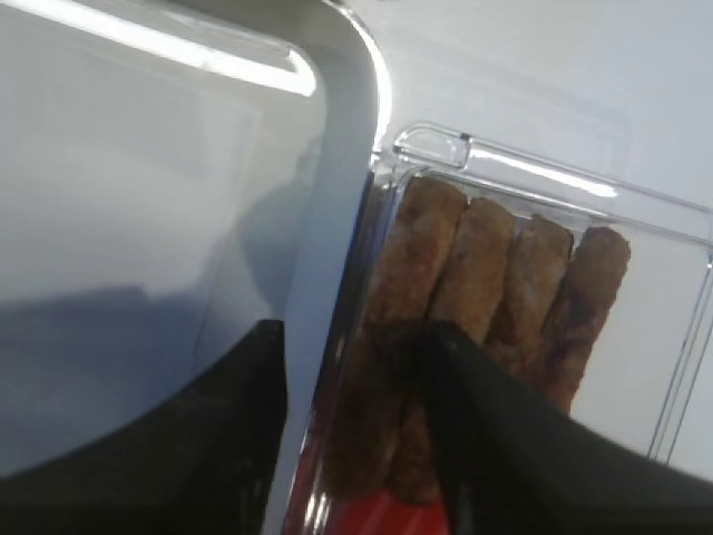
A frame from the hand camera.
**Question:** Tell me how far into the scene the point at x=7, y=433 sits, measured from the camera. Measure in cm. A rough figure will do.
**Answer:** 16 cm

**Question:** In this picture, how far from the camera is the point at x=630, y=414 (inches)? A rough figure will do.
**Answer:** 10 in

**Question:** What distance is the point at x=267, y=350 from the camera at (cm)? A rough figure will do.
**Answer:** 10 cm

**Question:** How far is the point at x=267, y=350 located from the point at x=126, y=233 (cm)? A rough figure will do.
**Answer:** 8 cm

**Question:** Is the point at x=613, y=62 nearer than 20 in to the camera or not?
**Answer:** Yes

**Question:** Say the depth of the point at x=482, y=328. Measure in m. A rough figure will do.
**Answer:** 0.14 m

